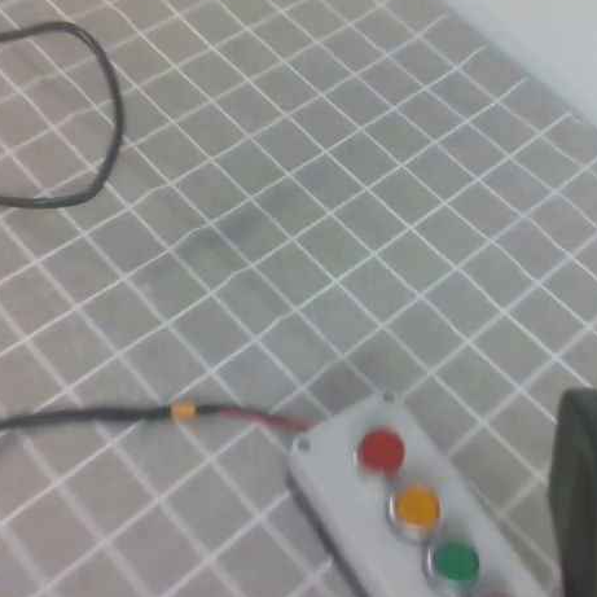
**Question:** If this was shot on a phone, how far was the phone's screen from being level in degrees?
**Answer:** 31

